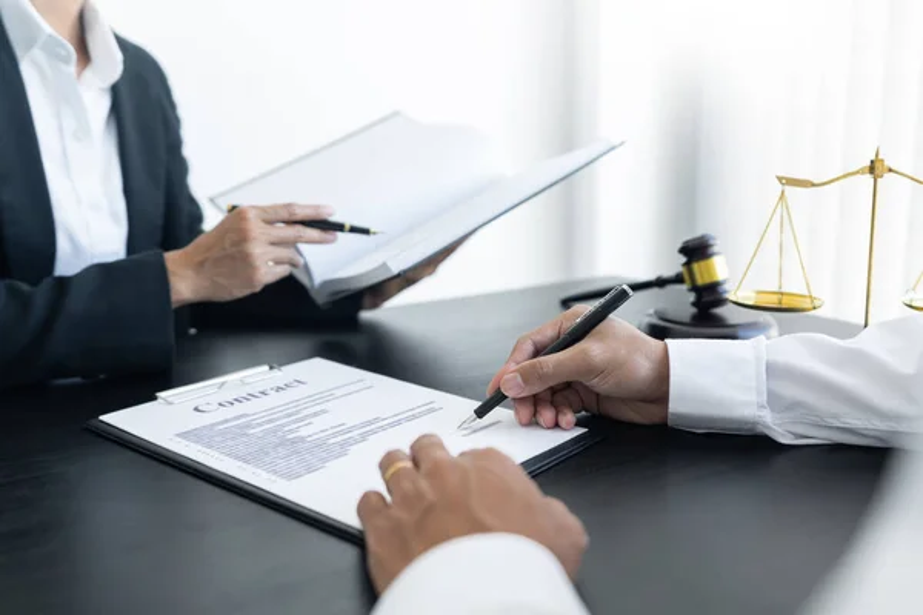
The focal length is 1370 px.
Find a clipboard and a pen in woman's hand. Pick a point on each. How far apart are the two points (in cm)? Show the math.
Clipboard: at (262, 494), depth ≈ 79.1 cm
Pen in woman's hand: at (329, 225), depth ≈ 116.9 cm
Difference across the image ≈ 17.8 cm
Depth difference = 116.9 − 79.1 = 37.8 cm
Total distance = √(difference across the image² + depth difference²) = √(17.8² + 37.8²) = 41.8 cm
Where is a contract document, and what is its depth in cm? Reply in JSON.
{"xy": [317, 432], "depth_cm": 88.0}
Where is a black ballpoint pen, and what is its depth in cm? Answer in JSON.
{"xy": [562, 343], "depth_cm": 91.8}
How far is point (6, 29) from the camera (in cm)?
121.0
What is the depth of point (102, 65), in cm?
132.5
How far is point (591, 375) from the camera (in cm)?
90.0
